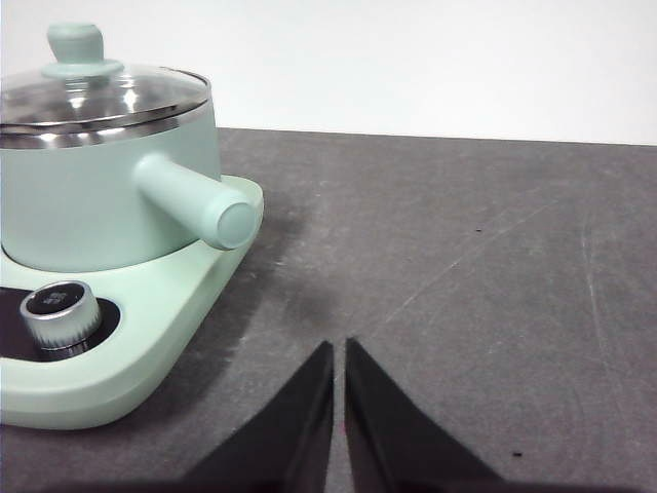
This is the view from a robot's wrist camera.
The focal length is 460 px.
1. Give me the width of the pot handle at (195, 199), please.
2.8 centimetres
2. Range to the pot handle at (195, 199)?
23.2 centimetres
